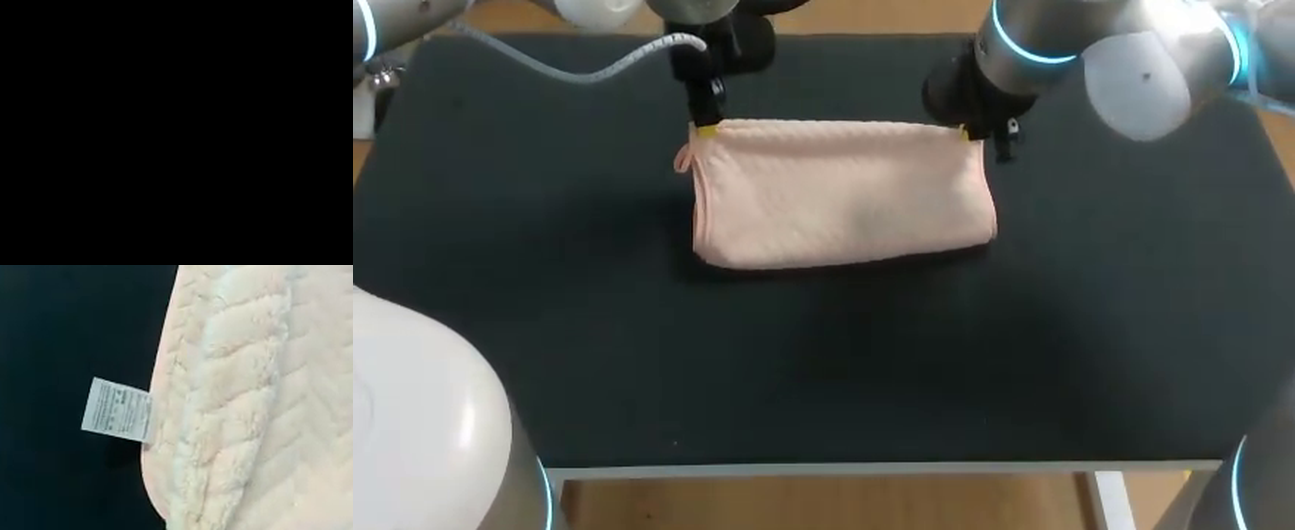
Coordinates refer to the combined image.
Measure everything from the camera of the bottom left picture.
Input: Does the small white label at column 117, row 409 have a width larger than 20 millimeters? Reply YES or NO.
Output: YES.
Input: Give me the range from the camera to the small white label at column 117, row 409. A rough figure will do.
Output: Approx. 174 millimeters.
